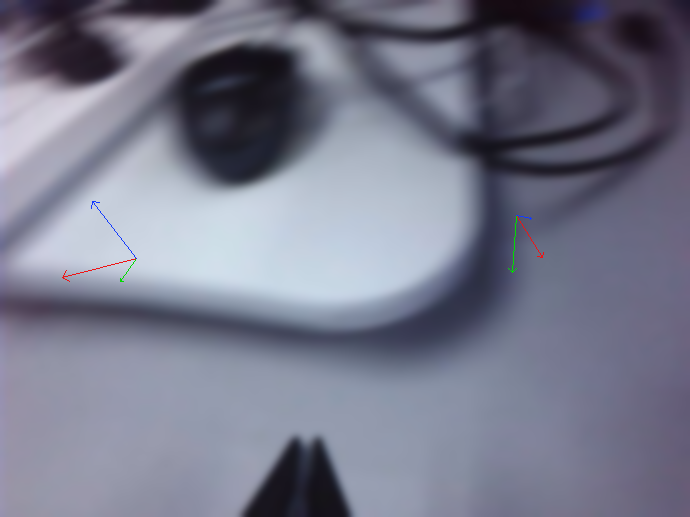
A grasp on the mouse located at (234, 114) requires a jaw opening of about 5.8cm.
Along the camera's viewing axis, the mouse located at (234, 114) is 21.5cm out.
